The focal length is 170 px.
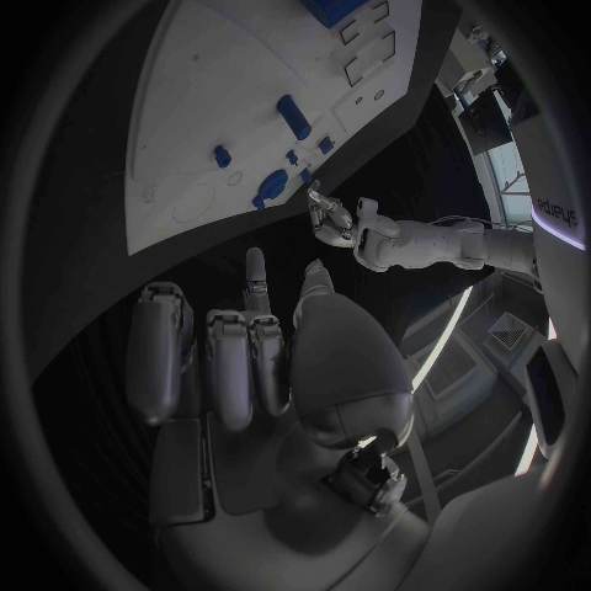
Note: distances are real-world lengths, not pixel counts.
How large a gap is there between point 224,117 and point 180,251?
237 mm

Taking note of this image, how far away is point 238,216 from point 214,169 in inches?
7.63

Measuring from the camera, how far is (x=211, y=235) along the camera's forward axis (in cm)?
31.4

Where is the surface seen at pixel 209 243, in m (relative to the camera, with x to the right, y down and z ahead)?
(-0.187, -0.092, 0.341)

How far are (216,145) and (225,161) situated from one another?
17mm

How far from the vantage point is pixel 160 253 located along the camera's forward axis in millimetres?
220

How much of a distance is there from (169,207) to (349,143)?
0.410 m

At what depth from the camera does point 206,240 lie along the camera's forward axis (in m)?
0.316

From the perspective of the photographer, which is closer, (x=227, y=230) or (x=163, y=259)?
(x=163, y=259)

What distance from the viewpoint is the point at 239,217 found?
0.344m

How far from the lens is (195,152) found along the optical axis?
10.8 cm

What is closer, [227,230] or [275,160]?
[275,160]

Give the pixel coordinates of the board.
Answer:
[196,112]

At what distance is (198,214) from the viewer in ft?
0.697

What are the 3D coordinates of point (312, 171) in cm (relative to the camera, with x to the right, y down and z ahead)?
(5.0, -24.6, 37.2)

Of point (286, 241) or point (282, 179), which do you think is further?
point (286, 241)

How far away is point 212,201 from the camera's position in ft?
0.691

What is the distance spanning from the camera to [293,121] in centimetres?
12.1
